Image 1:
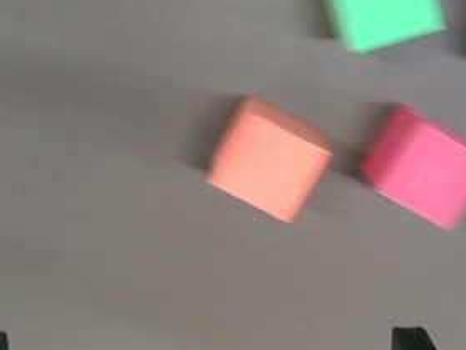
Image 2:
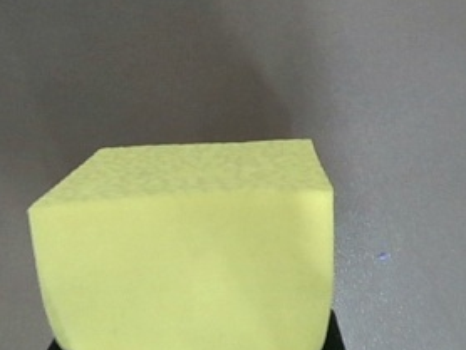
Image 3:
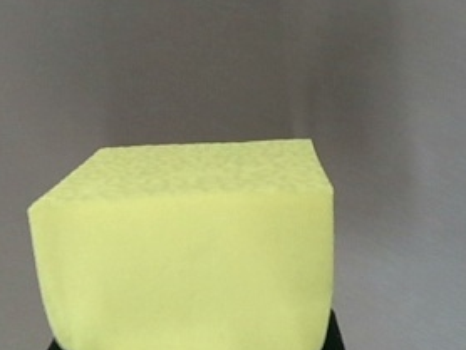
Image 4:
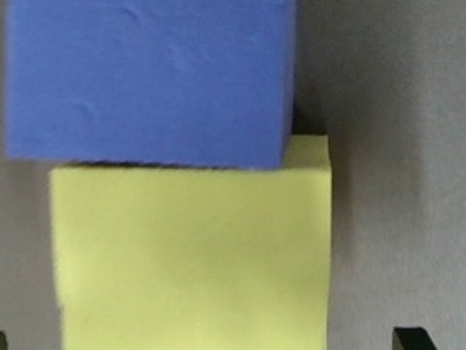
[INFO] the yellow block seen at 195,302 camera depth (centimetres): 14.0
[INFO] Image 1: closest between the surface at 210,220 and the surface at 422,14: surface at 422,14
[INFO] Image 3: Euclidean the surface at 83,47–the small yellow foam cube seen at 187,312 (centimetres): 13.3
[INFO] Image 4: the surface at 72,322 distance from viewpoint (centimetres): 14.4
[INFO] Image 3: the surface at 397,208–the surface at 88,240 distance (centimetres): 12.7
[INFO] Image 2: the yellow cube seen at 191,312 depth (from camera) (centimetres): 12.9
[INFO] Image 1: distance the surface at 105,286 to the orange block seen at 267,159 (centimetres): 19.4
